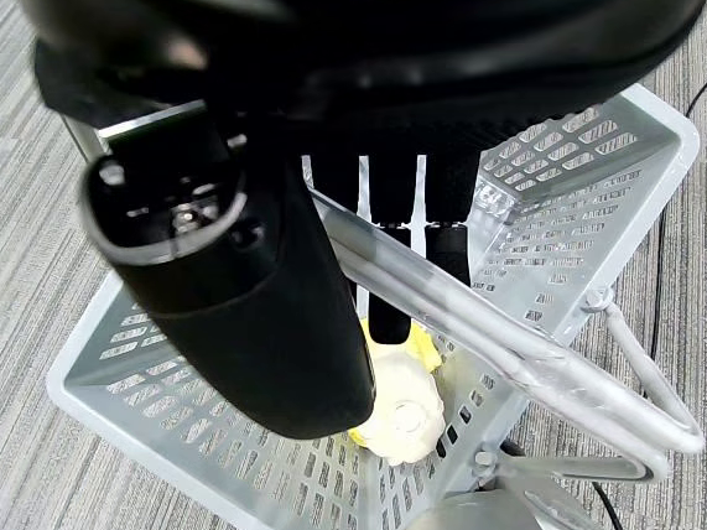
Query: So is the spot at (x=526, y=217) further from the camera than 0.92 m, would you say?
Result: No
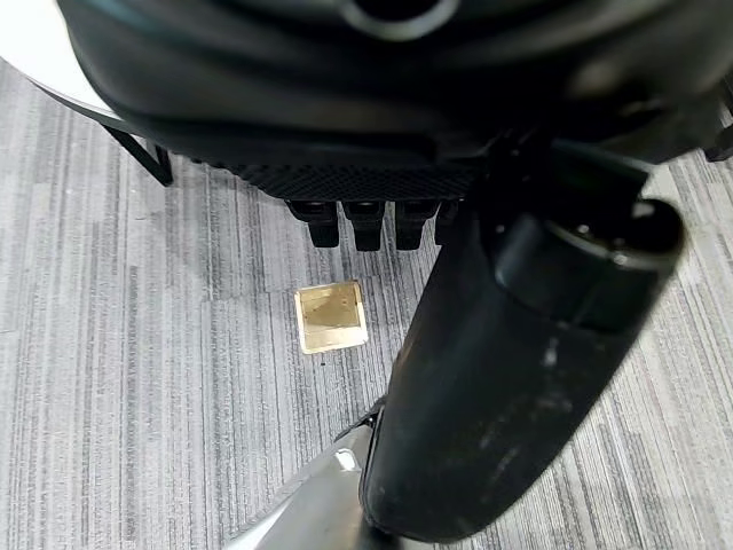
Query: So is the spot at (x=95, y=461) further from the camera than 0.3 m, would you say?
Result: Yes
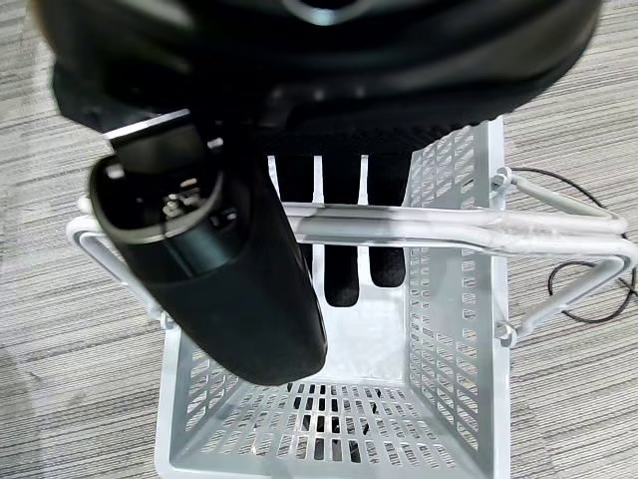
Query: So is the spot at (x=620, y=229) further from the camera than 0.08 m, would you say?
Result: Yes
